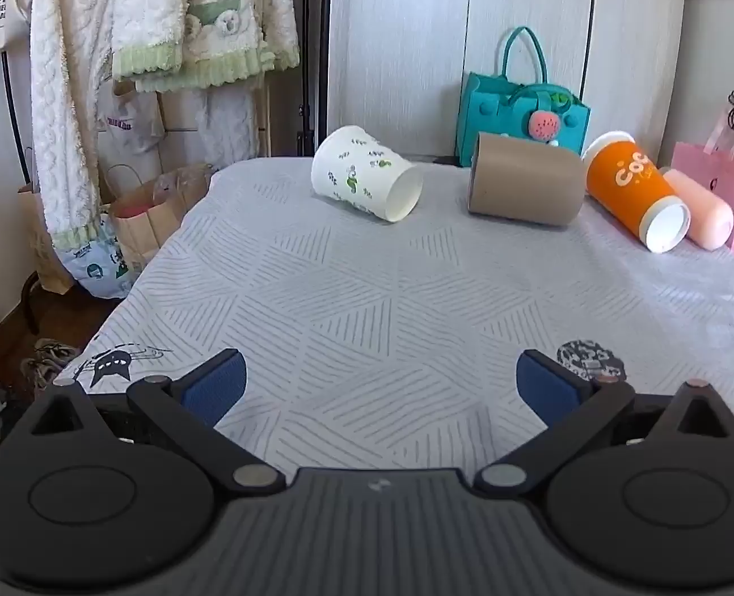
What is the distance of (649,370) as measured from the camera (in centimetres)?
22.2

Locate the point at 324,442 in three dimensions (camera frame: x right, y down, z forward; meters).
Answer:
(-0.019, 0.066, 0.183)

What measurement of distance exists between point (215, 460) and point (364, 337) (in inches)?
7.01

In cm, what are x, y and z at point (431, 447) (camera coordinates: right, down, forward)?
(2.9, 6.9, 18.3)

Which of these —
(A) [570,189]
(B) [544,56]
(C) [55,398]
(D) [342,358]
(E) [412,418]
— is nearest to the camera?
(C) [55,398]

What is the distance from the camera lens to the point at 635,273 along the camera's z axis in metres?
0.312

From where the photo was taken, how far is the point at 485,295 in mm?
281

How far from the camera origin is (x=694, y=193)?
36.1 cm

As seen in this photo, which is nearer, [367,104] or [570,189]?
[570,189]

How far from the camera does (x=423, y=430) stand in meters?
0.192

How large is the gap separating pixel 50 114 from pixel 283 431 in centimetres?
78.9

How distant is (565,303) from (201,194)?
3.107ft

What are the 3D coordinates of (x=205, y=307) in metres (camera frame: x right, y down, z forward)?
(-0.102, 0.007, 0.254)

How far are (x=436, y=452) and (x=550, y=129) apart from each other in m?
0.844

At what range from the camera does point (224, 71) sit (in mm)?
636

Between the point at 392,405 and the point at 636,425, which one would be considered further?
the point at 392,405

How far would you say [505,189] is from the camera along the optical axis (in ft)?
1.127

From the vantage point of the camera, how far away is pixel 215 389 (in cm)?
11.6

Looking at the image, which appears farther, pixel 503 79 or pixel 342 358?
pixel 503 79

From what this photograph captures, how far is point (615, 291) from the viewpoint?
289 millimetres

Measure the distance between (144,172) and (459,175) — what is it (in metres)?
1.136

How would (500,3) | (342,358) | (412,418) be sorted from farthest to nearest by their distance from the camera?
(500,3), (342,358), (412,418)

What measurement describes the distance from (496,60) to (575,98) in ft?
0.725
